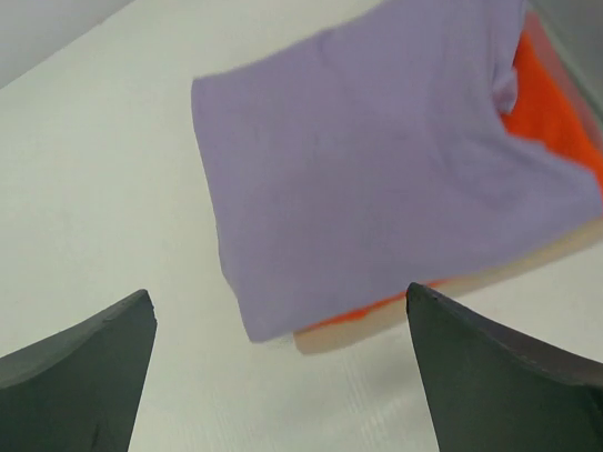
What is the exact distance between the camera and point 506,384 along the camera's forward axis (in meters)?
0.08

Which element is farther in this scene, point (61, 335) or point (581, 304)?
point (581, 304)

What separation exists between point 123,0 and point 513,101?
533mm

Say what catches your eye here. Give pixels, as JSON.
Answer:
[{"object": "lilac t-shirt", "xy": [373, 172]}, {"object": "orange t-shirt", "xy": [551, 117]}]

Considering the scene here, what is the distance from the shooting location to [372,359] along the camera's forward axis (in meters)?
0.37

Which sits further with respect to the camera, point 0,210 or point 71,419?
point 0,210

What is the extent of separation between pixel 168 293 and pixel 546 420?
429mm

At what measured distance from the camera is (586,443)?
0.06 m

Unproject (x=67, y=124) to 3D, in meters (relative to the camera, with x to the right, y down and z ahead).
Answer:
(-0.331, -0.143, 0.591)

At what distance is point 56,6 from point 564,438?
0.69 meters

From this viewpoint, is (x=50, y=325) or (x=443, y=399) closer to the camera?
(x=443, y=399)

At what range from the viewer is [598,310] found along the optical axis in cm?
34.1

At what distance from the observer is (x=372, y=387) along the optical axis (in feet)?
1.19

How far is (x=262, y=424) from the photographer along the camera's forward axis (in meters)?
0.38

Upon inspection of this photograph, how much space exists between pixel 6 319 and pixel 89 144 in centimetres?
24.7

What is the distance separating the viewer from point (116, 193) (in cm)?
52.2

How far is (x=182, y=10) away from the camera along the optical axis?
1.944 ft

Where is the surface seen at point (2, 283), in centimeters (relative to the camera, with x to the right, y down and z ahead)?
(-38.7, 7.5, 52.9)
